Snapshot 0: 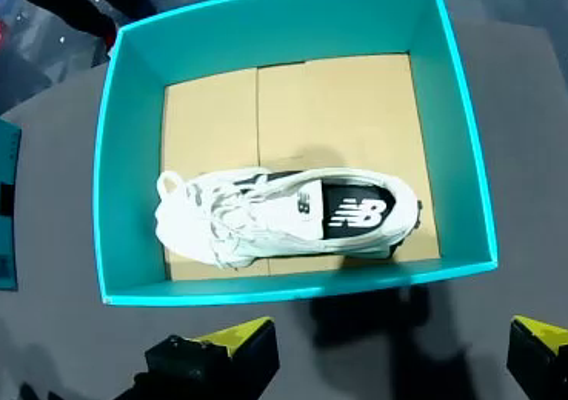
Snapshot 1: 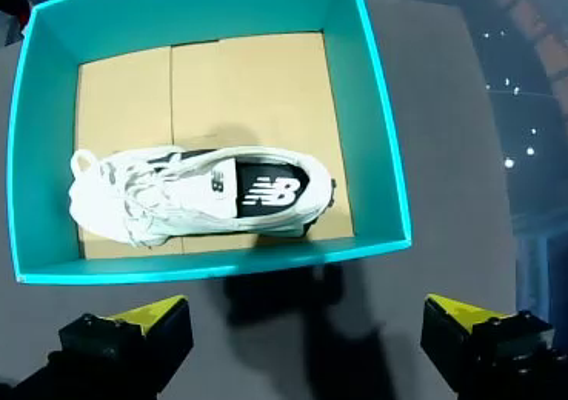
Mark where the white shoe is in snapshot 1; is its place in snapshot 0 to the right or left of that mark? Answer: Right
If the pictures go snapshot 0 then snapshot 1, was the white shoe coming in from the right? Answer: Yes
